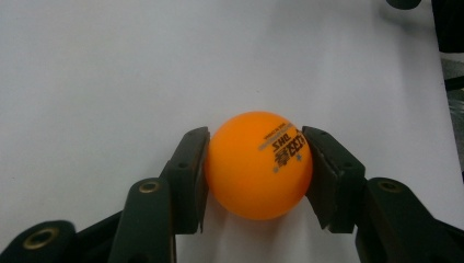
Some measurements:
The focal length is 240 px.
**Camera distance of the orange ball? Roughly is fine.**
6 centimetres

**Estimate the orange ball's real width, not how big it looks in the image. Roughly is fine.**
3 centimetres

